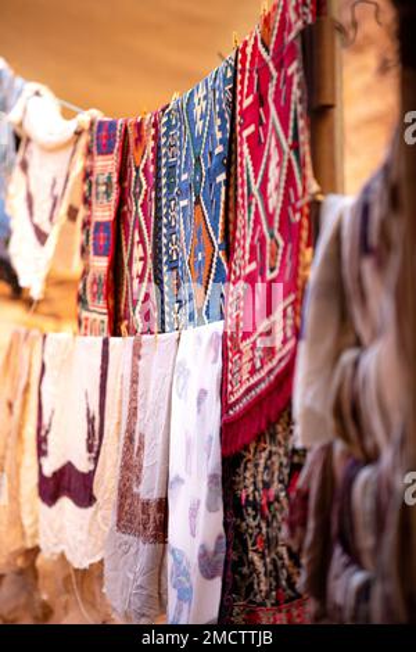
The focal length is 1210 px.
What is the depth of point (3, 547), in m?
4.463
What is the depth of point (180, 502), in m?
3.695
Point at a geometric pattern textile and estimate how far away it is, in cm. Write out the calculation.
Pixel: (193, 203)
Opposite edges: (182, 328), (223, 61)
Apparent span = √((223 - 182)² + (328 - 61)²) = 270 px
Actual span ≈ 85.6 cm
Distance = focal length × actual span / apparent span = 1210 × 85.6 / 270 = 383.6 cm
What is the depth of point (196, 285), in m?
3.831
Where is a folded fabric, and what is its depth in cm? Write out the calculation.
Pixel: (196, 480)
Opposite edges: (193, 622), (198, 328)
Apparent span = √((198 - 193)² + (622 - 328)²) = 294 px
Actual span ≈ 88.2 cm
Distance = focal length × actual span / apparent span = 1210 × 88.2 / 294 = 363.0 cm
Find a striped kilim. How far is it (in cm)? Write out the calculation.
Pixel: (137, 232)
Opposite edges: (132, 335), (146, 115)
Apparent span = √((146 - 132)² + (335 - 115)²) = 220 px
Actual span ≈ 76.5 cm
Distance = focal length × actual span / apparent span = 1210 × 76.5 / 220 = 420.8 cm
